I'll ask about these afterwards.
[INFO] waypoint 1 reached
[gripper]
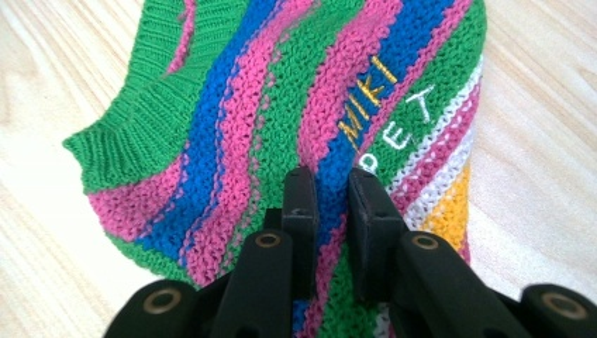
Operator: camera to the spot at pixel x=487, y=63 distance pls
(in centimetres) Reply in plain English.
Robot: Relative to the camera, the spot at pixel x=487, y=63 sits at a depth of 12.5cm.
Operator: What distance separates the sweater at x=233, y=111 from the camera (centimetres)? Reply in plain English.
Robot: Along the camera's viewing axis, the sweater at x=233, y=111 is 9.2cm out.
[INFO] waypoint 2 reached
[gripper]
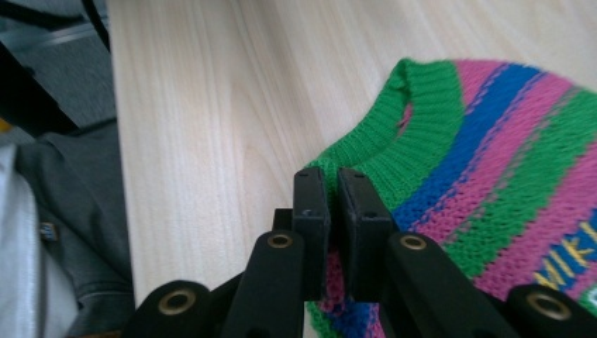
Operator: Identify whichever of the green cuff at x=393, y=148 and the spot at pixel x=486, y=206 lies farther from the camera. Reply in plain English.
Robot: Between the spot at pixel x=486, y=206 and the green cuff at x=393, y=148, the one that lies farther from the camera is the green cuff at x=393, y=148.
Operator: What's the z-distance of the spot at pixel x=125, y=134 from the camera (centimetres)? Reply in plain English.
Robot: The scene depth at the spot at pixel x=125, y=134 is 17.2cm.
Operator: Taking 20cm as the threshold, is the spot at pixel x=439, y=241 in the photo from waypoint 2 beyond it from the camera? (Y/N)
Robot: N.
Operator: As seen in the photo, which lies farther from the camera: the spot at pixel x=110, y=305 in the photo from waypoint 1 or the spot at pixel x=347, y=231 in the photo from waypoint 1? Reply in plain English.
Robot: Measured from the camera, the farther of the spot at pixel x=110, y=305 in the photo from waypoint 1 and the spot at pixel x=347, y=231 in the photo from waypoint 1 is the spot at pixel x=110, y=305 in the photo from waypoint 1.
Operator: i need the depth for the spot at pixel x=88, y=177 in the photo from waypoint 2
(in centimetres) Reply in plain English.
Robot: From where the picture was taken, the spot at pixel x=88, y=177 in the photo from waypoint 2 is about 26.3cm away.
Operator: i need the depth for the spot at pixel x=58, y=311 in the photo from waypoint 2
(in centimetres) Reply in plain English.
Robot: The image puts the spot at pixel x=58, y=311 in the photo from waypoint 2 at a depth of 21.3cm.
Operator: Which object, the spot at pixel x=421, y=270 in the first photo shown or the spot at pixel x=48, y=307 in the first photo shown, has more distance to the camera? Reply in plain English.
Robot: When the spot at pixel x=421, y=270 in the first photo shown and the spot at pixel x=48, y=307 in the first photo shown are compared by camera distance, the farther is the spot at pixel x=48, y=307 in the first photo shown.
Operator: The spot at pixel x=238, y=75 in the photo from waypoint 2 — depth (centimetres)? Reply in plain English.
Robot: The estimated depth of the spot at pixel x=238, y=75 in the photo from waypoint 2 from the camera is 18.0cm.
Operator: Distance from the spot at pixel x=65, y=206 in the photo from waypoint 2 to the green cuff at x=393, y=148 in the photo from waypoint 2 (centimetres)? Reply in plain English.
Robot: The Euclidean distance from the green cuff at x=393, y=148 in the photo from waypoint 2 to the spot at pixel x=65, y=206 in the photo from waypoint 2 measures 27.1cm.
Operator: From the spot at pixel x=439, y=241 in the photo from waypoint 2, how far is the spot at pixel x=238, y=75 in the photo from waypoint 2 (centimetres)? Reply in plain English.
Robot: The straight-line distance between the spot at pixel x=439, y=241 in the photo from waypoint 2 and the spot at pixel x=238, y=75 in the photo from waypoint 2 is 14.0cm.
